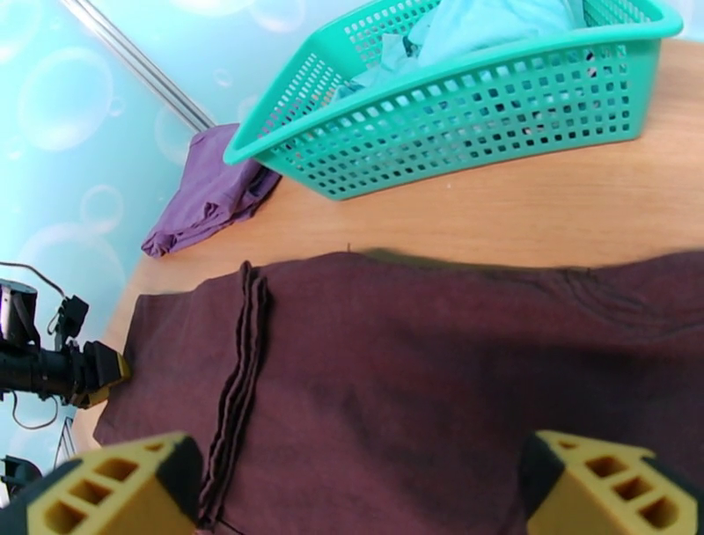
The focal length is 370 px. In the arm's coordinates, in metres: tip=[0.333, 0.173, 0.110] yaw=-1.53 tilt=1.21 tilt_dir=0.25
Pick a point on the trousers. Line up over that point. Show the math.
Trousers: pixel (421, 369)
Spot straight below the gripper: (455, 481)
Offset right in the picture ≈ -0.011 m
Offset up in the picture ≈ 0.060 m
Picture right, in the arm's axes = (cos(yaw), sin(yaw)) = (cos(-1.53), sin(-1.53)) = (0.041, -0.999)
Picture up, in the arm's axes = (-sin(yaw), cos(yaw)) = (0.999, 0.041)
Move = offset right × picture right + offset up × picture up = -0.011 × (0.041, -0.999) + 0.060 × (0.999, 0.041) = (0.059, 0.013) m
New position = tip + move = (0.333, 0.173) + (0.059, 0.013) = (0.392, 0.186) m
Length of the move = √(0.059² + 0.013²) = 0.060 m
Already lined up (within 0.02 m)? 0.060 ≥ 0.02, so no
